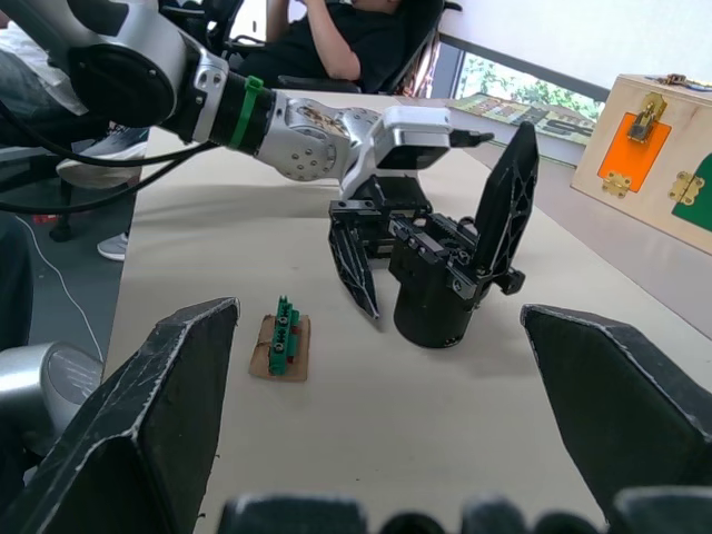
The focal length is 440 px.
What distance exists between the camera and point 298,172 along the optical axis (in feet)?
1.148

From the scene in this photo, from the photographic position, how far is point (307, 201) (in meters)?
0.397

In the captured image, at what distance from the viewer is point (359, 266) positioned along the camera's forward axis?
278 millimetres

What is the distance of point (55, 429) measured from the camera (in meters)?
0.348

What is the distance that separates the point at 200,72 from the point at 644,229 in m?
0.446

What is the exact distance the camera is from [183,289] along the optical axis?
270 millimetres

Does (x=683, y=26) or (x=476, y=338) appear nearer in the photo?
(x=476, y=338)

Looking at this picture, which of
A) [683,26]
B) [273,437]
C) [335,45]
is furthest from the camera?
[335,45]

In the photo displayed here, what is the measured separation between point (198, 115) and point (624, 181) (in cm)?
44.0

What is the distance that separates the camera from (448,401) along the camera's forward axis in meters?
0.227

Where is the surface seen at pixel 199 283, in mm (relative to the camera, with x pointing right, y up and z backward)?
(-102, -10, -278)

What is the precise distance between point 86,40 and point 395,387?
10.43 inches

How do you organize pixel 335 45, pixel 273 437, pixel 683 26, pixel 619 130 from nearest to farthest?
pixel 273 437
pixel 619 130
pixel 683 26
pixel 335 45

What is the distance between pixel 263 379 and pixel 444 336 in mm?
103

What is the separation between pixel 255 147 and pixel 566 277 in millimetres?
264

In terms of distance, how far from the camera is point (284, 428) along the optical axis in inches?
7.90

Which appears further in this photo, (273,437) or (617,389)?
(273,437)

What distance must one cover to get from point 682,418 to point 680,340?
29.8cm

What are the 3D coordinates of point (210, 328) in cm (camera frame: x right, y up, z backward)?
(-2.9, -1.2, -8.6)

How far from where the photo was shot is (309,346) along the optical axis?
9.68 inches

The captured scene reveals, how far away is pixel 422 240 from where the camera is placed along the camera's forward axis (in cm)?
23.6

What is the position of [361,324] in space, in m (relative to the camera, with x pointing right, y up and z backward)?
(0.001, -0.035, -0.268)

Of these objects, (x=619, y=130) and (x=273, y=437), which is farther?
(x=619, y=130)
